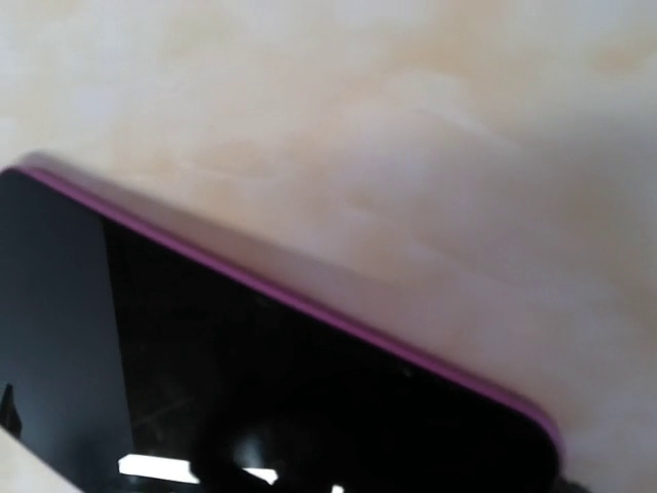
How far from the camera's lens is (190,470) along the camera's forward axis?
110 millimetres

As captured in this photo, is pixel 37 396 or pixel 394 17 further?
pixel 37 396

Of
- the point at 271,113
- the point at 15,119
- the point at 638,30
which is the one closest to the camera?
the point at 638,30

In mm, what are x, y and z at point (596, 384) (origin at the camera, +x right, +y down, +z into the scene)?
(51, 26, 89)

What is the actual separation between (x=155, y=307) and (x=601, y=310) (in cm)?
8.9

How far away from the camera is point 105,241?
4.38 inches

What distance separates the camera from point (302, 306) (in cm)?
10.2

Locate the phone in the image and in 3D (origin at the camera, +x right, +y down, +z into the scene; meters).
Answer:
(257, 390), at (-0.013, 0.029, 0.104)

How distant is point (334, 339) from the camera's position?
100mm

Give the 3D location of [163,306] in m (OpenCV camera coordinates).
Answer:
(-0.034, 0.013, 0.108)

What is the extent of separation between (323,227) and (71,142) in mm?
68

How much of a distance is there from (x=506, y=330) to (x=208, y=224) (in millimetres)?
64

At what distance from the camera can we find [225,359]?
0.345 ft

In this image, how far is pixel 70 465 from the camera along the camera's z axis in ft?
0.404

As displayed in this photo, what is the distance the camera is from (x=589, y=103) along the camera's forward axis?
0.086m

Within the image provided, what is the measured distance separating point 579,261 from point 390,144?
0.041 meters

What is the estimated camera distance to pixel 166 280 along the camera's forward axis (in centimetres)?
10.8

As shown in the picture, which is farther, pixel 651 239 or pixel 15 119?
pixel 15 119
